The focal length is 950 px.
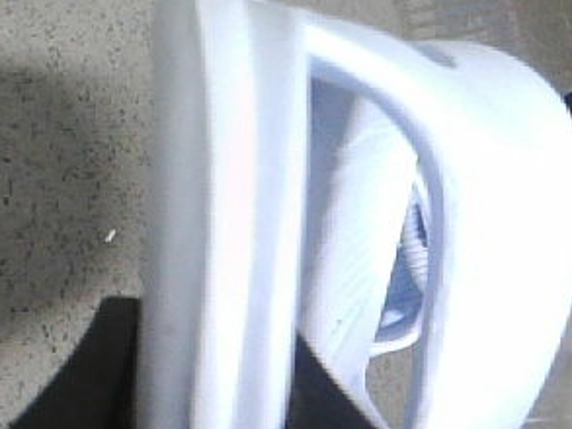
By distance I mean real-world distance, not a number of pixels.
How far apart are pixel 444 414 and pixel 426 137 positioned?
4.6 centimetres

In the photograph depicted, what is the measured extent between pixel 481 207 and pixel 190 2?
2.34 inches

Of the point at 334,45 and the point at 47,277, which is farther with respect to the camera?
the point at 47,277

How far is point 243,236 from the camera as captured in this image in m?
0.092

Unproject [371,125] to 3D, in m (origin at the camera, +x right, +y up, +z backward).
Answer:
(0.015, 0.015, -0.166)

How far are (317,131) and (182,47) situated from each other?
0.217 feet

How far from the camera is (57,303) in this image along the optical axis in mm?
333

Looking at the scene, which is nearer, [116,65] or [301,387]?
[301,387]

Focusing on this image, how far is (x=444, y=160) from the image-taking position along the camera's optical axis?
0.444ft

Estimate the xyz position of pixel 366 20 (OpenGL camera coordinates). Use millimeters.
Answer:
(52, 126, -622)

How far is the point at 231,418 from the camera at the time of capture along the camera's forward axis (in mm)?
90

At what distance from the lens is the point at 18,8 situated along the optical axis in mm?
348

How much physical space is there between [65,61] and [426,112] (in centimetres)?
25.8

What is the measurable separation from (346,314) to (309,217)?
0.067 ft

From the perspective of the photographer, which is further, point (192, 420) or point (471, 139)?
point (471, 139)

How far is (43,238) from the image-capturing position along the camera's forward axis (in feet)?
1.097

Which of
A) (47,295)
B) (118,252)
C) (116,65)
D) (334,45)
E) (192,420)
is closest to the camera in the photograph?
(192,420)

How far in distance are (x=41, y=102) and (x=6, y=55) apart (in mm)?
22

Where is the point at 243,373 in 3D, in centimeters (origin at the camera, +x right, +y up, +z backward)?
(-0.4, -1.5, -9.0)

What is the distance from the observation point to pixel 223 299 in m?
0.090

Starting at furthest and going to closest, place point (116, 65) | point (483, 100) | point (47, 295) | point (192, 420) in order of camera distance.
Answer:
point (116, 65) > point (47, 295) > point (483, 100) > point (192, 420)

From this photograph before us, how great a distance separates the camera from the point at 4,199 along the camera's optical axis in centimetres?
32.2

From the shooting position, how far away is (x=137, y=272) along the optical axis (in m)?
0.373
